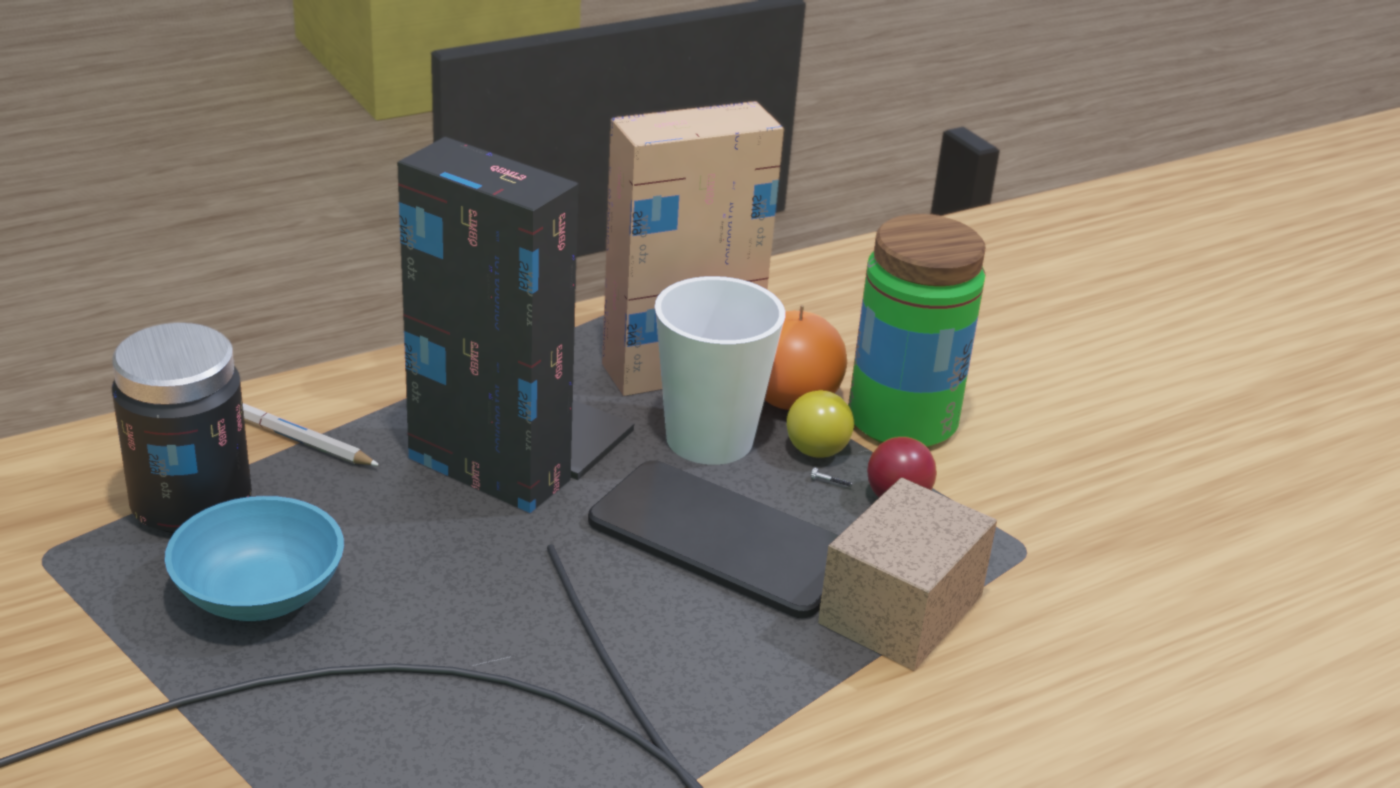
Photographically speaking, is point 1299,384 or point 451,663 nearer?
point 451,663

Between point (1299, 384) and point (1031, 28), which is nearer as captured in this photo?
point (1299, 384)

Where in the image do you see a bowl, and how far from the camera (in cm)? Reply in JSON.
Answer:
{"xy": [255, 556], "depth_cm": 89.6}

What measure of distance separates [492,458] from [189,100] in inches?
83.12

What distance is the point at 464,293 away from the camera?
35.30 inches

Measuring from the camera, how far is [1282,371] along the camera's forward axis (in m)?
1.129

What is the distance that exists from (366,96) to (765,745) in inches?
86.98

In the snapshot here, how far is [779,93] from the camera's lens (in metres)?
2.516

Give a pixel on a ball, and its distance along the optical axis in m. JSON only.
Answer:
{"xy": [820, 424], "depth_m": 0.986}

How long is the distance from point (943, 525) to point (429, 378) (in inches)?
11.62

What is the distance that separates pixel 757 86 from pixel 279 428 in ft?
5.263

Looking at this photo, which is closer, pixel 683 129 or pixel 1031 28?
pixel 683 129

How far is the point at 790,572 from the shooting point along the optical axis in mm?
907

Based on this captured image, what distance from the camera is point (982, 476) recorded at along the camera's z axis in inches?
39.65

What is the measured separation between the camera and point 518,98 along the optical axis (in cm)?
228.6

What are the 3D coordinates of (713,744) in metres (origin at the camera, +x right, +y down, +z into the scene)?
(0.006, 0.168, 0.809)

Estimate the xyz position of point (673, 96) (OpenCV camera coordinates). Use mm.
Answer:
(-38, -426, 2418)

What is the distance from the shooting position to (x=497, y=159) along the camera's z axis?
88.7 cm

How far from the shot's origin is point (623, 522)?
0.934 metres
